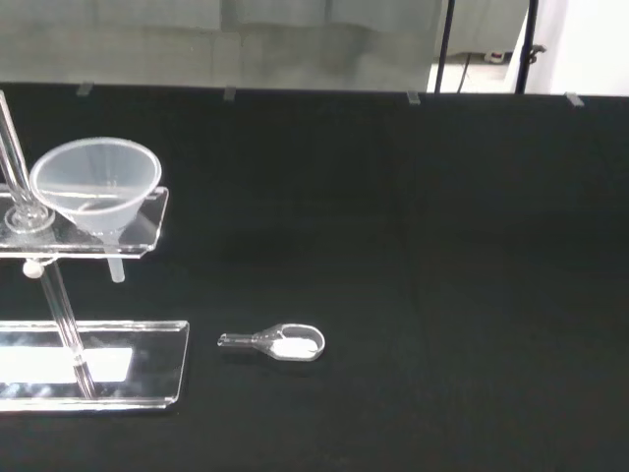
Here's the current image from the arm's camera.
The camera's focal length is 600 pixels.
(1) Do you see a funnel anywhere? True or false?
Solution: true
